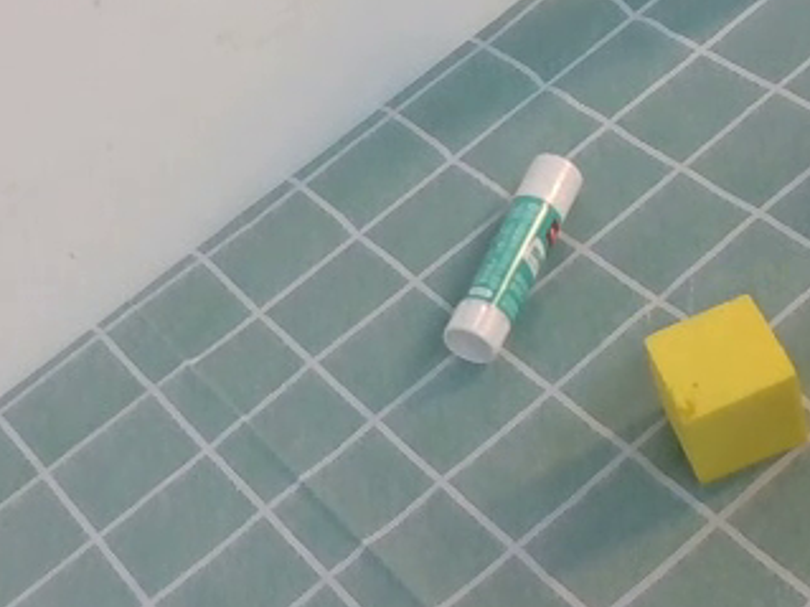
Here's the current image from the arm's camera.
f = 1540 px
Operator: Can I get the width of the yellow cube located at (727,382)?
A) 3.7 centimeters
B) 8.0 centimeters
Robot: A)
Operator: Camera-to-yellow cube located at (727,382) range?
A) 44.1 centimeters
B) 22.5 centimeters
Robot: A)
